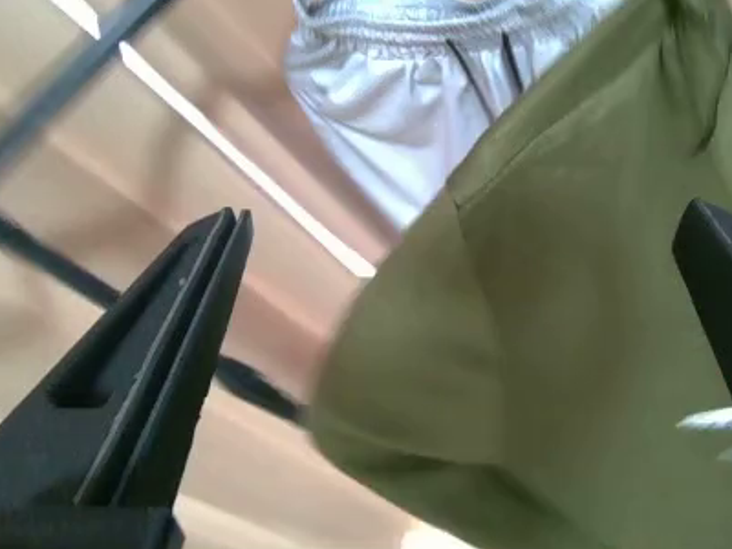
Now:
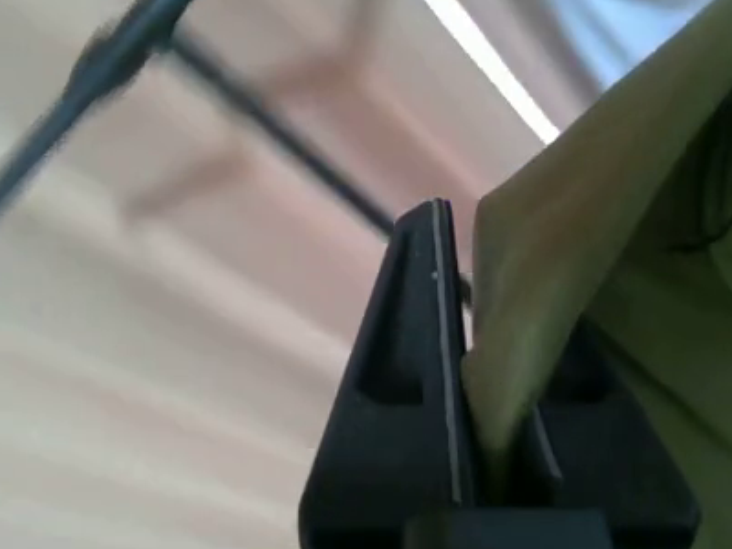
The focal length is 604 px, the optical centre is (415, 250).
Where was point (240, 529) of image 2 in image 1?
out of view
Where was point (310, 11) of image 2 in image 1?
[107, 168]
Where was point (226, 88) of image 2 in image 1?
[20, 245]
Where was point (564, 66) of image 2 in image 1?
[347, 197]
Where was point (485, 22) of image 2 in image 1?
[273, 167]
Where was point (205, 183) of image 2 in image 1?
[3, 341]
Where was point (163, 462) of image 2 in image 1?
out of view
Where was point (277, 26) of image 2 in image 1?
[74, 183]
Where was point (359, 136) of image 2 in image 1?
hidden
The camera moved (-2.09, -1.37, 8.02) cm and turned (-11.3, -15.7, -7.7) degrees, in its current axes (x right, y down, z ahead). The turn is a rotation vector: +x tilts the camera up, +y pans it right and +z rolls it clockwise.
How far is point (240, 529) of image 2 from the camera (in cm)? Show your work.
In image 1: out of view, so can't triangulate
Estimated depth ≈ 120.0 cm
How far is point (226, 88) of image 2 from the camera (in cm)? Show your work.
In image 1: (20, 245)
Lens distortion: small
With the camera's turn undone = (20, 245) rotated by (11.3, 15.7, 7.7) degrees = (229, 94)
Parallax in y = 94 − 88 = 6 px, too small to triangulate
Estimated depth ≈ 43.1 cm
